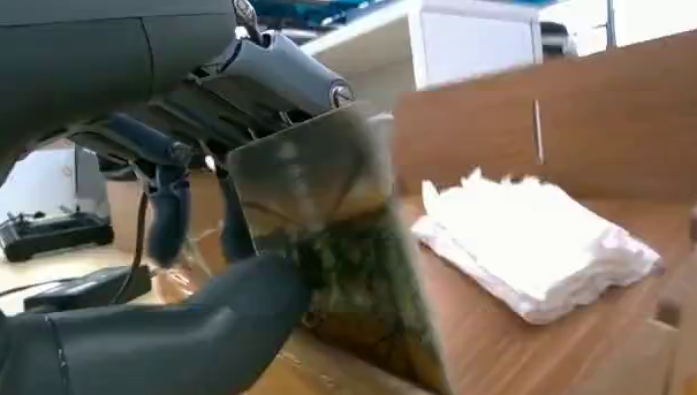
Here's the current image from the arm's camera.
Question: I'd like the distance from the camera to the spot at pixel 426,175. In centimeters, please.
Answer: 27.9 cm

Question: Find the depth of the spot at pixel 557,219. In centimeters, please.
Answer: 18.9 cm

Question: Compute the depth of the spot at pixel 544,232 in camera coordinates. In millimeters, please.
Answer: 185 mm

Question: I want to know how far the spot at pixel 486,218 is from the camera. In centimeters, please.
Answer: 21.0 cm

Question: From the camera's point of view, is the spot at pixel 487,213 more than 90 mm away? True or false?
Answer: True

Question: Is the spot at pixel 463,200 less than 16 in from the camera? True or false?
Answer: True

